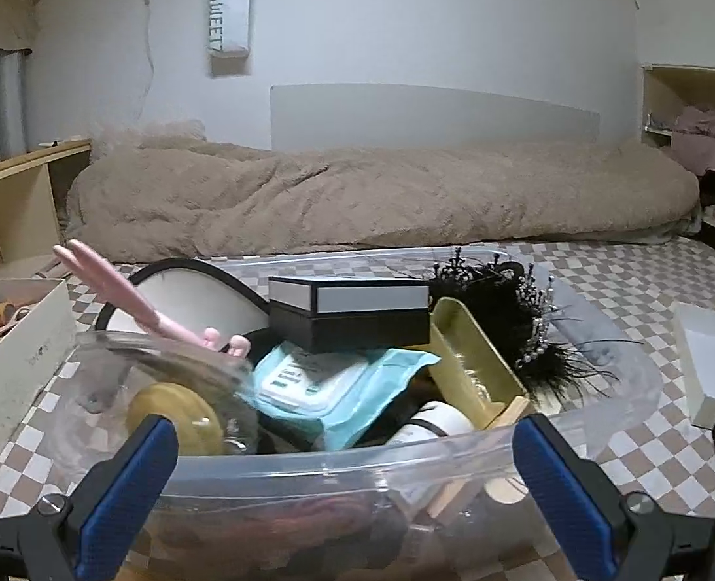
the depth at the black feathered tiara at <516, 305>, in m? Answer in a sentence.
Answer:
From the viewpoint of this photo, the black feathered tiara at <516, 305> is 0.31m away.
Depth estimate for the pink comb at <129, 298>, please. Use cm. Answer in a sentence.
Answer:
The estimated depth of the pink comb at <129, 298> from the camera is 18cm.
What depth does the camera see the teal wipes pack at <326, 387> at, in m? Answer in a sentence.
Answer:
Seen from the camera, the teal wipes pack at <326, 387> lies at a depth of 0.26m.
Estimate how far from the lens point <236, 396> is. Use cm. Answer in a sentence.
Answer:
The depth of point <236, 396> is 20cm.
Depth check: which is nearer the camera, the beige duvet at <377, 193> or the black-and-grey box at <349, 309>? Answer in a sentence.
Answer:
Of the black-and-grey box at <349, 309> and the beige duvet at <377, 193>, the one nearer the lens is the black-and-grey box.
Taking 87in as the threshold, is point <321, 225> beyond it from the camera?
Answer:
nope
